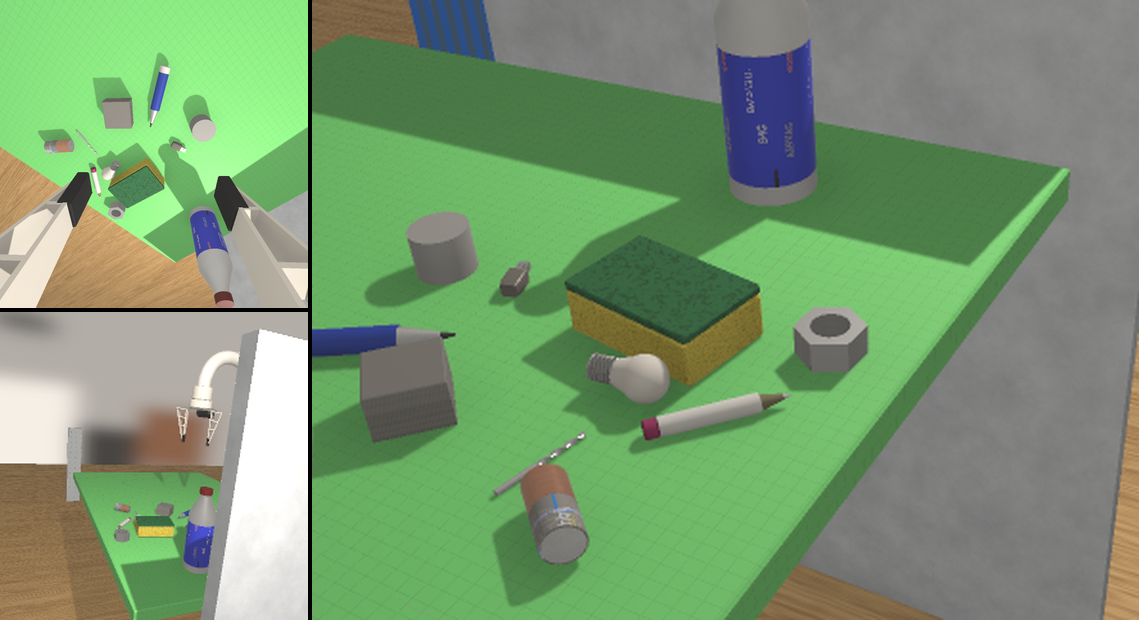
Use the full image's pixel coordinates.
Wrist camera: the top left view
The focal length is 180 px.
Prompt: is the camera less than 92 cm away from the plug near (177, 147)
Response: yes

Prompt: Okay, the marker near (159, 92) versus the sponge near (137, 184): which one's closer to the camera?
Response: the marker

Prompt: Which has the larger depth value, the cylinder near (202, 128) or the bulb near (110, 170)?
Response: the bulb

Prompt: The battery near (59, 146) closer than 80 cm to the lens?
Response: yes

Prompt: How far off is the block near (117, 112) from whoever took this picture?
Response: about 32 cm

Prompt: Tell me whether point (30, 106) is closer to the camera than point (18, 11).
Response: no

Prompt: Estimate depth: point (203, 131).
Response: about 33 cm

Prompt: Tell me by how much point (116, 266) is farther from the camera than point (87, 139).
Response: about 156 cm

